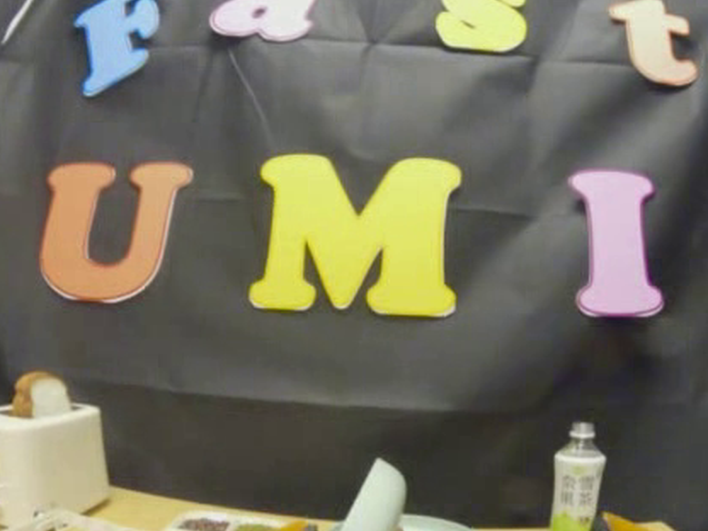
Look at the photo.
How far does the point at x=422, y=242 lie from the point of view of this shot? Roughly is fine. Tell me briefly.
Depth: 94 cm.
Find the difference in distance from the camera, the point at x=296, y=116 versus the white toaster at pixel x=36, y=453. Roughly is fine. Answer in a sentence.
The gap is 46 cm.
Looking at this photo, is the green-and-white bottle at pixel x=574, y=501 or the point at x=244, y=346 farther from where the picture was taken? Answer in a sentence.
The point at x=244, y=346 lies farther out.
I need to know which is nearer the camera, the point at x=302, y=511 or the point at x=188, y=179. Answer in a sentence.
That's the point at x=302, y=511.
